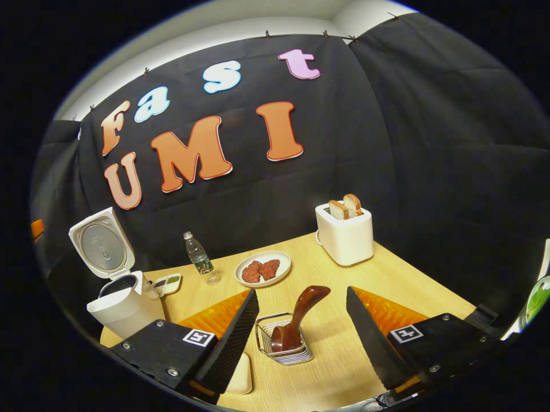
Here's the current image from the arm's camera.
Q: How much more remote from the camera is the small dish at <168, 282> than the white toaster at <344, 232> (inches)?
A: 7.2 inches
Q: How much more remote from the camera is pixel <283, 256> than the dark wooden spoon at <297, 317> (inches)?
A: 15.6 inches
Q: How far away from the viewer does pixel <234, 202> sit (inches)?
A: 30.0 inches
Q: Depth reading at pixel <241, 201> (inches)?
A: 30.1 inches
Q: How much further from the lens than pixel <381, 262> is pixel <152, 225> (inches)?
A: 13.9 inches
